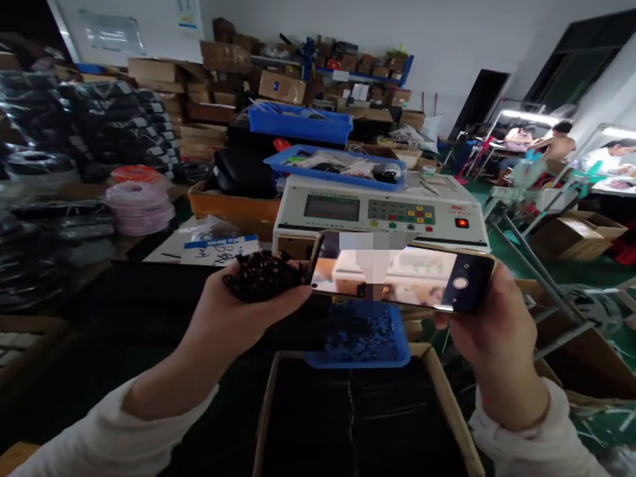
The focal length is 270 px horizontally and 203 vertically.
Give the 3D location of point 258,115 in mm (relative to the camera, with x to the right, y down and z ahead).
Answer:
(-204, -562, 926)

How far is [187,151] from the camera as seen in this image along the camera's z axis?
305.0cm

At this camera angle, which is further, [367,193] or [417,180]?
[417,180]

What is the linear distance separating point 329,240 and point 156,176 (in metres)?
2.25

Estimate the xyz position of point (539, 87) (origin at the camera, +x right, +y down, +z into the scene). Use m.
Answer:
(3.264, -2.938, 3.376)

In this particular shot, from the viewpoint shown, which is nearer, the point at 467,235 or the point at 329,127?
the point at 467,235

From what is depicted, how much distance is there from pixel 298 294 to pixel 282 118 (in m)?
0.92

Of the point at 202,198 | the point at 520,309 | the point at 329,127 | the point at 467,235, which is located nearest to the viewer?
the point at 520,309

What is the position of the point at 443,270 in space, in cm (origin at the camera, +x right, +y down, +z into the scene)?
(11.3, 3.8, 23.8)

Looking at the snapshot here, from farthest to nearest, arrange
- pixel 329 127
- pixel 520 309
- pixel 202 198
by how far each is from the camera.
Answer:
1. pixel 329 127
2. pixel 202 198
3. pixel 520 309

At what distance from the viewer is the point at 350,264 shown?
0.814ft

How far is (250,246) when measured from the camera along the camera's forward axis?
33.16 inches

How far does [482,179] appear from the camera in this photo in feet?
12.13

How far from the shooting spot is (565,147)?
2.76 m

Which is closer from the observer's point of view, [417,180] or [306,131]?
[417,180]

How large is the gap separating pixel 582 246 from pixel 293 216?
2.95 meters

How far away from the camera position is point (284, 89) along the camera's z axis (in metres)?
2.48

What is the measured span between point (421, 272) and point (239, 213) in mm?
700

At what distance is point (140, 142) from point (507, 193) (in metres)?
2.53

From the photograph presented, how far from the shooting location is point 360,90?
291.1 centimetres

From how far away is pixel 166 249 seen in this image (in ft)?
2.93

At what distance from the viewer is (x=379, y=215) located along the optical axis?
1.860 feet

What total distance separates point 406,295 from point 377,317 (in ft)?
1.64
